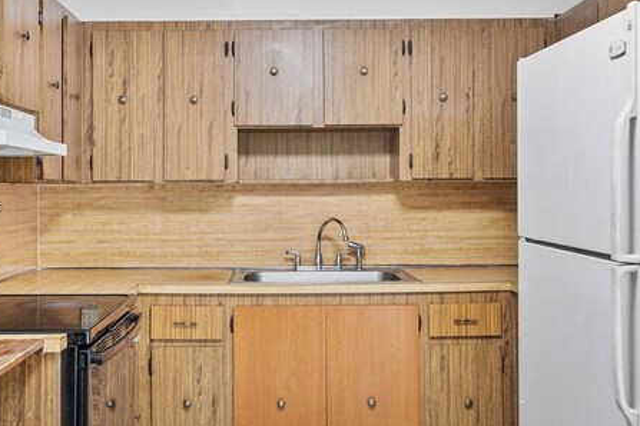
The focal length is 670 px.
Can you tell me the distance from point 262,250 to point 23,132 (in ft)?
4.95

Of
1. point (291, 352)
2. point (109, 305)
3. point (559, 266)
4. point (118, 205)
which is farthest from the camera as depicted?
point (118, 205)

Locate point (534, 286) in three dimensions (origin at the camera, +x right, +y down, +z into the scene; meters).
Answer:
(0.69, 0.24, 2.21)

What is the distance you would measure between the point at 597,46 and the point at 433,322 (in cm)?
155

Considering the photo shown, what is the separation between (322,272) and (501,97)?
48.6 inches

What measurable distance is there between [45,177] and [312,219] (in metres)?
1.42

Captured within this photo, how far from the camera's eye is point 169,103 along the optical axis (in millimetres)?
3182

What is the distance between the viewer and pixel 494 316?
119 inches

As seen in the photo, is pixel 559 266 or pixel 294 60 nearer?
pixel 559 266

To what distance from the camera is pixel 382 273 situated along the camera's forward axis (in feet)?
11.3

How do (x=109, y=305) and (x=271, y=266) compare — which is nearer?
(x=109, y=305)

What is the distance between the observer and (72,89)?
9.87 feet

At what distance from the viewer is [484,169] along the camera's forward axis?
10.8 ft

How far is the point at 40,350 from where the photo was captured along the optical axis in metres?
1.92

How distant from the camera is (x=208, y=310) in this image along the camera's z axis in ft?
9.56

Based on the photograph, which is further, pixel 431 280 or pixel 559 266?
pixel 431 280

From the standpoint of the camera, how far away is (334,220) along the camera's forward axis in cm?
354

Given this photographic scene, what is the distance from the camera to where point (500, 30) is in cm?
328

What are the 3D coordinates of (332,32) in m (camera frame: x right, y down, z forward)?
(0.06, -0.88, 3.23)

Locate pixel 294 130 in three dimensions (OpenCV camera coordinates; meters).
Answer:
(-0.14, -0.43, 3.46)

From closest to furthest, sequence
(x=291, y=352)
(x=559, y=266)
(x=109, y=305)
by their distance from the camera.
(x=559, y=266) → (x=109, y=305) → (x=291, y=352)

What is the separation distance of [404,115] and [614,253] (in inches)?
68.7

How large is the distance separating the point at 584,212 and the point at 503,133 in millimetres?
1520
